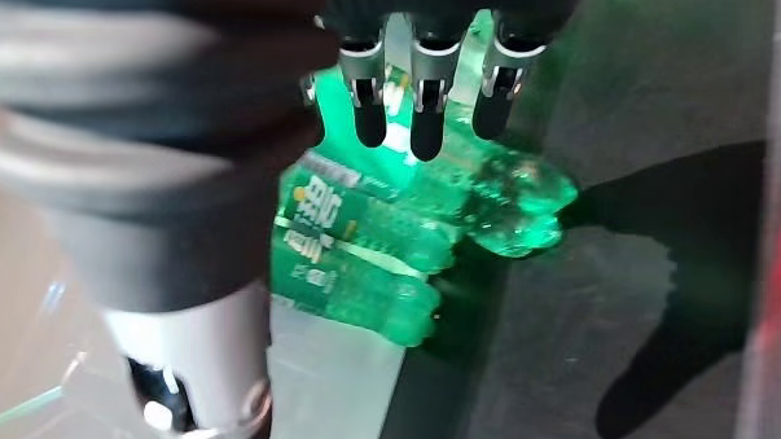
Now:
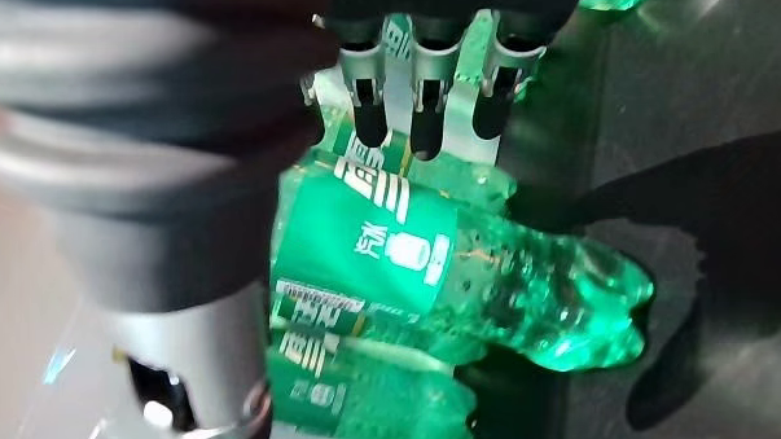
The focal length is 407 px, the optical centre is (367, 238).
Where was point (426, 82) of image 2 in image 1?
on the gripper
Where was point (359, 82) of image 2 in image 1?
on the gripper
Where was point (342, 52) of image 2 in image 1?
on the gripper
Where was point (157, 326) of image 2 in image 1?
on the gripper
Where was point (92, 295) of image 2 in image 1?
on the gripper
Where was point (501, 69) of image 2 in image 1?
on the gripper
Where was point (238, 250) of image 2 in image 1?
on the gripper
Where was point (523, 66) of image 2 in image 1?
on the gripper
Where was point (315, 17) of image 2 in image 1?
on the gripper
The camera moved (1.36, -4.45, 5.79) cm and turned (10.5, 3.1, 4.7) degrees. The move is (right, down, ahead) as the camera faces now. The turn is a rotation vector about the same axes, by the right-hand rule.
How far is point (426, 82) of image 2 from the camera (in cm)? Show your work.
Same point in image 1: it moves with the camera, so can't triangulate
Depth: about 14.9 cm
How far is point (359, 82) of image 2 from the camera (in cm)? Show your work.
Same point in image 1: it moves with the camera, so can't triangulate
Depth: about 14.9 cm
